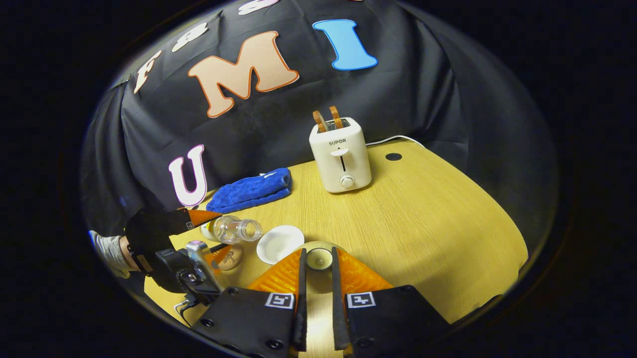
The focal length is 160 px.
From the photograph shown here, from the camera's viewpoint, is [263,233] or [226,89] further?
[226,89]

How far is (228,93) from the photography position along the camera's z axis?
43.4 cm

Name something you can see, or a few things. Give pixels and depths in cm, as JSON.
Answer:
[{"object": "cork coaster", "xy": [231, 257], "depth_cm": 27.8}, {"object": "round wooden table", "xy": [423, 223], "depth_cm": 24.3}, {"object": "white toaster", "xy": [341, 154], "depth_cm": 32.0}, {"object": "blue towel", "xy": [251, 191], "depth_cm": 50.6}, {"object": "beige teacup lid", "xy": [318, 247], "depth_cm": 14.1}, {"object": "bottle", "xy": [231, 229], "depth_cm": 22.8}]

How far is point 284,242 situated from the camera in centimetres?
25.0

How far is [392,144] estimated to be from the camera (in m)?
0.576

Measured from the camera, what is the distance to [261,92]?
18.29 inches

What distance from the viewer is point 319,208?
0.380 meters

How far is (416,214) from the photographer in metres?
0.269

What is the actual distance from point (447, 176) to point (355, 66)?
50.9cm

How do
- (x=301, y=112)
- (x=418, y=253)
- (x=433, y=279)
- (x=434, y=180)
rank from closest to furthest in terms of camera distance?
(x=433, y=279) < (x=418, y=253) < (x=434, y=180) < (x=301, y=112)

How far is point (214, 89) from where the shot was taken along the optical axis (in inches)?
15.98

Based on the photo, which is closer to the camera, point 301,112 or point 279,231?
point 279,231

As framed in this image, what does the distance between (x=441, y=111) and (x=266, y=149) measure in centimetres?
78.0

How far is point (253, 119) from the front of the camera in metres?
0.533

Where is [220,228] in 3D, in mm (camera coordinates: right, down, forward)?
(-171, 89, 228)

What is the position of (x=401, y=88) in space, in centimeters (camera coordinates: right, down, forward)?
(30.9, -40.3, 43.9)

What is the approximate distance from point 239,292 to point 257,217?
37.8 centimetres

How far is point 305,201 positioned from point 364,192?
15.7 cm
